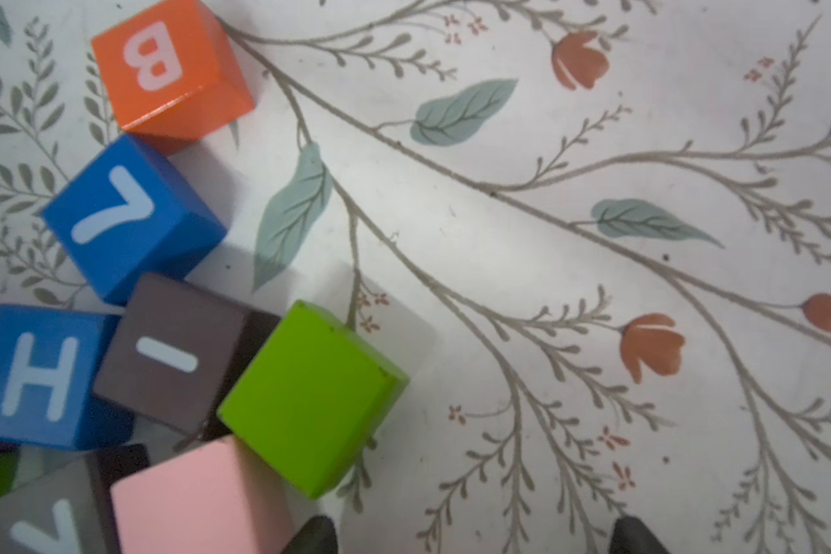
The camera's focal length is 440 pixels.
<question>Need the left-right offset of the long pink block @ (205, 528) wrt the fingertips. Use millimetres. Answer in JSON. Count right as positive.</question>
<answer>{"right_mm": -57}</answer>
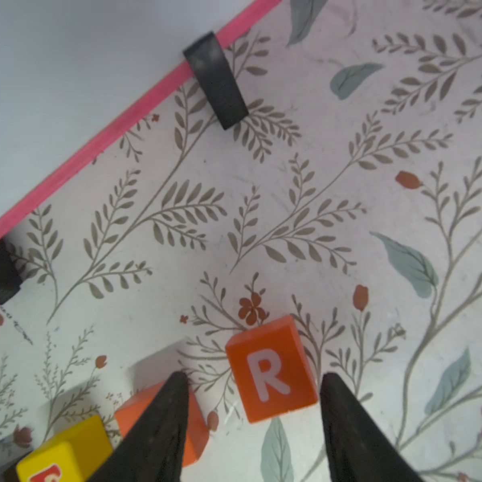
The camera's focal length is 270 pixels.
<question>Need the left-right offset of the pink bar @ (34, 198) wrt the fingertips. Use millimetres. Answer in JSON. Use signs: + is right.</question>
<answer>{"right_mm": -96}</answer>
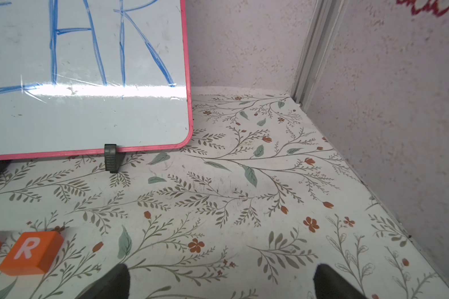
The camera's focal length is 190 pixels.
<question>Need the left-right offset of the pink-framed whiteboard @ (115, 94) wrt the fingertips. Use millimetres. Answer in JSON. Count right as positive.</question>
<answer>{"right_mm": -134}</answer>
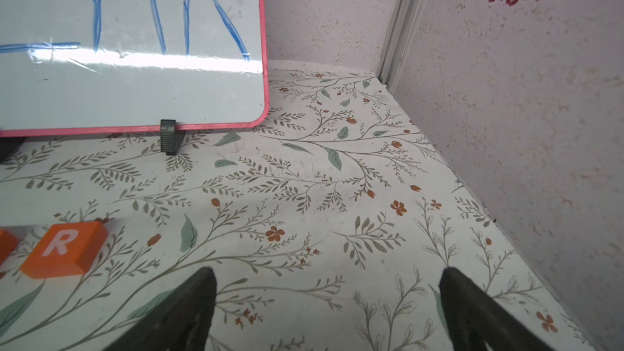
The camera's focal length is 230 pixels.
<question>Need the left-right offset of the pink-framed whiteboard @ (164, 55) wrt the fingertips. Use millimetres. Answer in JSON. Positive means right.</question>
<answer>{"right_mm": -171}</answer>
